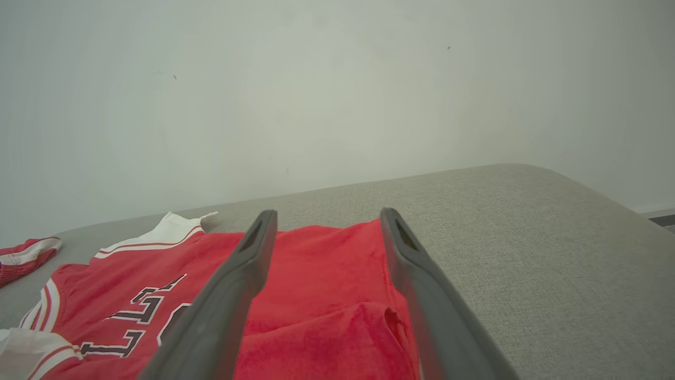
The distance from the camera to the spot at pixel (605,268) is 21.6 cm.
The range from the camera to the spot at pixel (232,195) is 64.7 cm.
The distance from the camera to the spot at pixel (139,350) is 21.7 cm.
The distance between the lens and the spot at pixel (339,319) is 19.9 cm.
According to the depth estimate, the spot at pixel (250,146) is 59.3 cm from the camera.
